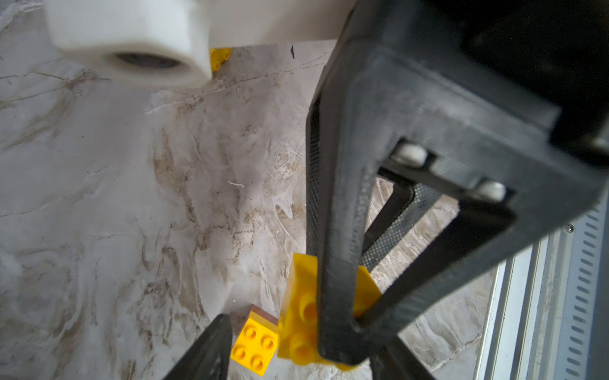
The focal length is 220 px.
Input: How much distance separates the camera from point 246,97?
A. 41.5 cm
B. 25.2 cm
Output: B.
Input: How much distance separates the camera from point 103,24?
A. 1.1 cm
B. 2.4 cm
C. 0.5 cm
D. 5.1 cm
Output: D.
Input: How much distance separates the camera from point 226,178?
A. 23.3 cm
B. 45.5 cm
Output: A.
Input: How much distance separates the camera from point 201,27?
A. 3.4 cm
B. 1.8 cm
C. 6.5 cm
Output: C.
Input: How much distance separates the camera from point 201,201?
A. 22.5 cm
B. 33.2 cm
Output: A.
Input: How much distance separates the camera from point 475,155?
A. 7.2 cm
B. 5.0 cm
C. 10.4 cm
D. 3.4 cm
Output: B.
Input: please estimate depth for point 276,276
A. 39.6 cm
B. 22.3 cm
Output: B.
Input: What is the Euclidean distance between point 226,178 and point 246,97?
A. 13.9 cm
B. 21.3 cm
C. 32.6 cm
D. 9.0 cm
Output: D.
